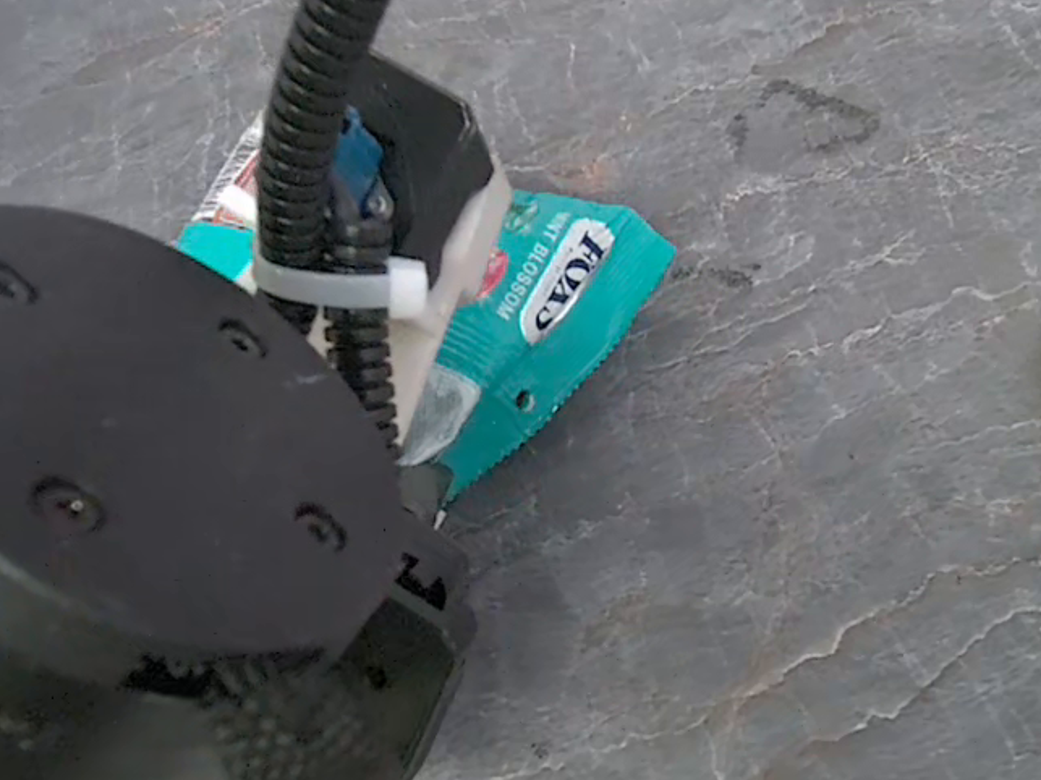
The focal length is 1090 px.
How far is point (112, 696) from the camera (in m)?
0.10
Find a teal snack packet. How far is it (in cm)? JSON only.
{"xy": [577, 272], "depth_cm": 31.7}
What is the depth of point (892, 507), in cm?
30.8
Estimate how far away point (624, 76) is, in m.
0.39
